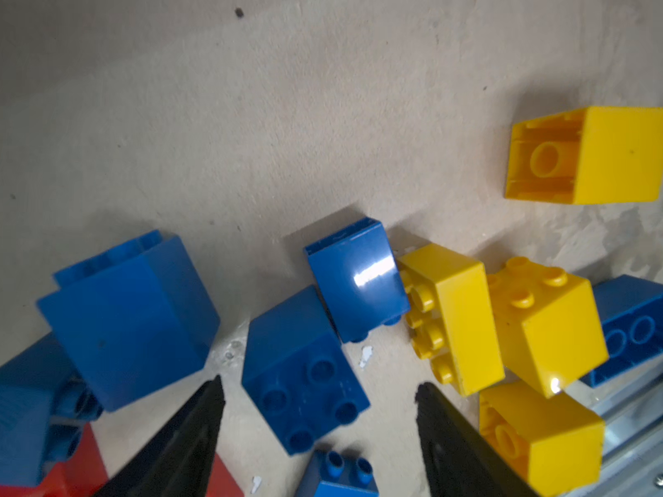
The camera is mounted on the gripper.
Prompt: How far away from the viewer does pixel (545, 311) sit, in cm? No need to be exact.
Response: Close to 11 cm.

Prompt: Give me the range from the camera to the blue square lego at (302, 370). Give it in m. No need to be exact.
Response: Close to 0.09 m.

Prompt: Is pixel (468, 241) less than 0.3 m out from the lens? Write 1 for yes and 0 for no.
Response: 1

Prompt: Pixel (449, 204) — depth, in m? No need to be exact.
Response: 0.12 m or so.

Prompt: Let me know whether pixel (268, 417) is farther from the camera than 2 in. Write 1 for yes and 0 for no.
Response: 1

